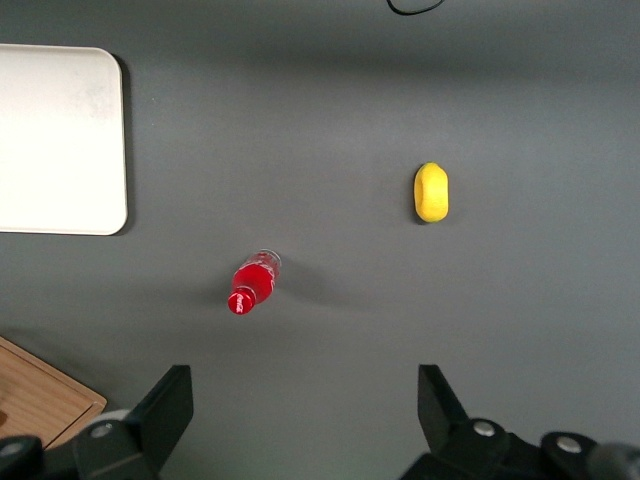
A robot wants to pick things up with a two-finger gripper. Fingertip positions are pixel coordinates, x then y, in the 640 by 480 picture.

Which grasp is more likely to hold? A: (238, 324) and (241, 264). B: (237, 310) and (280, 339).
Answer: A

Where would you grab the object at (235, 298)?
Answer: [[227, 271], [256, 320]]

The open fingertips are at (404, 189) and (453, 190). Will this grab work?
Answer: Yes

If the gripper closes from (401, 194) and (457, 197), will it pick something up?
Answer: Yes

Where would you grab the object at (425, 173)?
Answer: [[404, 191], [453, 192]]

